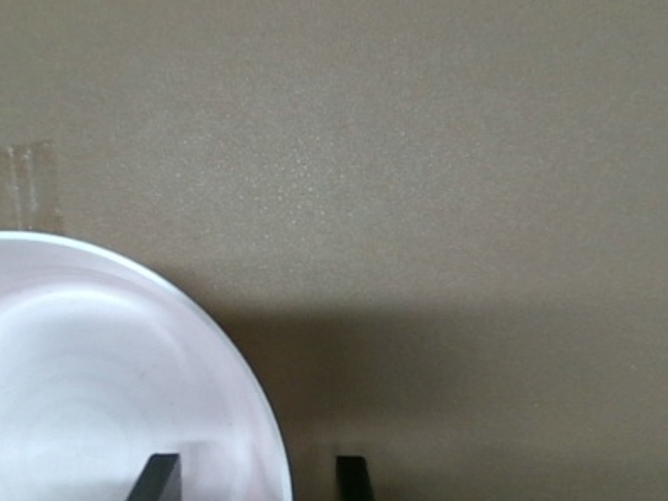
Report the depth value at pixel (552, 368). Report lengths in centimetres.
18.3 centimetres from the camera.
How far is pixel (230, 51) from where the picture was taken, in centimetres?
17.9 centimetres, roughly.
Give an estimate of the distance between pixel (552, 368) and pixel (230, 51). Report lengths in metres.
Somewhere around 0.124 metres.
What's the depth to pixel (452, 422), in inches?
Somewhere near 7.1 inches.
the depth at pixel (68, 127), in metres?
Close to 0.176 metres.
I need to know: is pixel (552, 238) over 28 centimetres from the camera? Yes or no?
no
